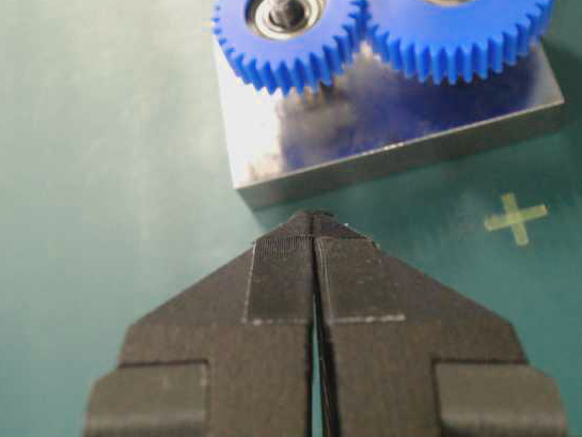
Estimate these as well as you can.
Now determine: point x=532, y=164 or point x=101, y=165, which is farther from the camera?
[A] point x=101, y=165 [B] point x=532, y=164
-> A
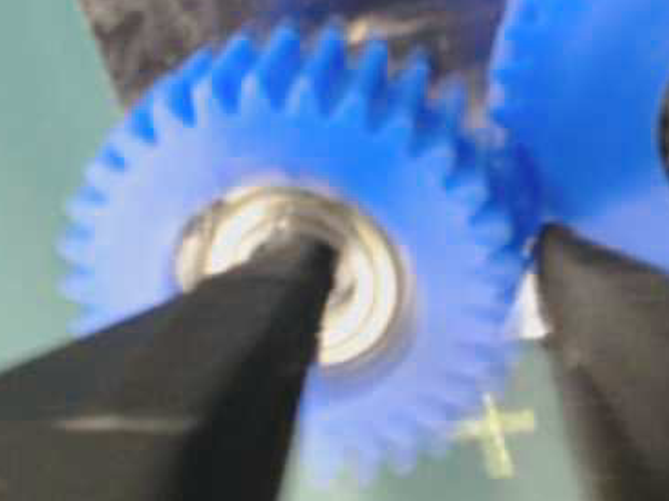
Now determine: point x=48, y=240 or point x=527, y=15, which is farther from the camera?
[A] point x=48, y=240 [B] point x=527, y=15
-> A
